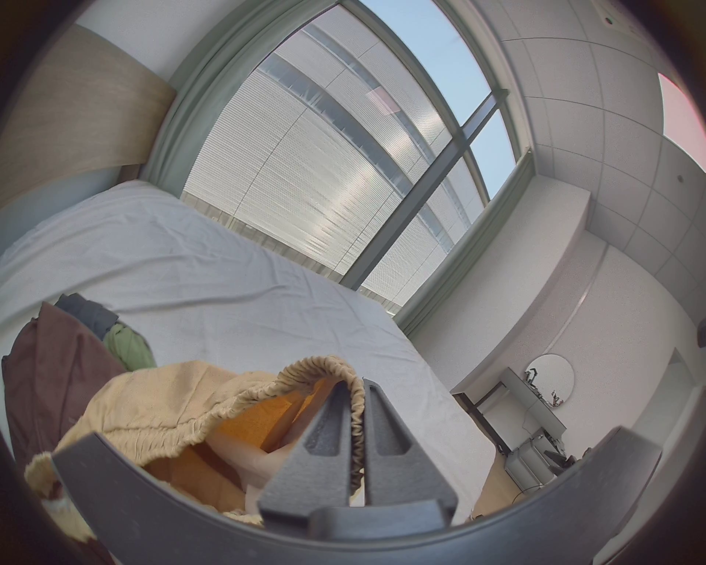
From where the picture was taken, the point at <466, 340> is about 1.770 meters away.
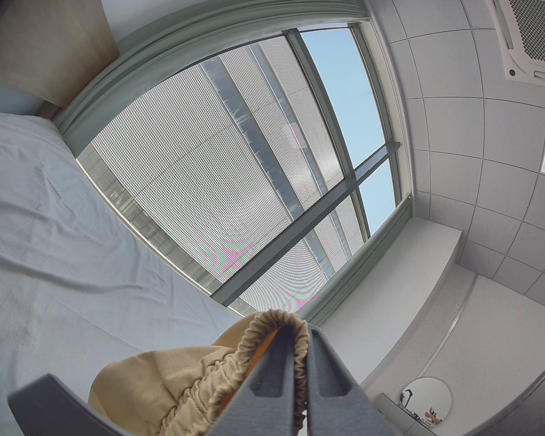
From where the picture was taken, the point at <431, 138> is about 1.459 meters away.
